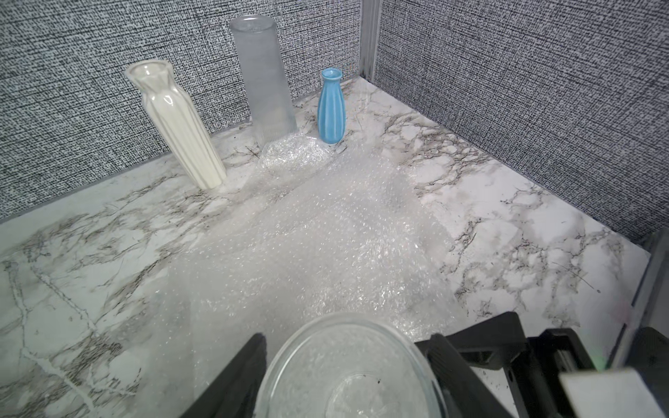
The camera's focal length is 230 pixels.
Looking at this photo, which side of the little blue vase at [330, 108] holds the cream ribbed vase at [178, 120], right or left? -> left
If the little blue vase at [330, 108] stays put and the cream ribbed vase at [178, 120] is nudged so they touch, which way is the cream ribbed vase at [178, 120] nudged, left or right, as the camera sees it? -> right
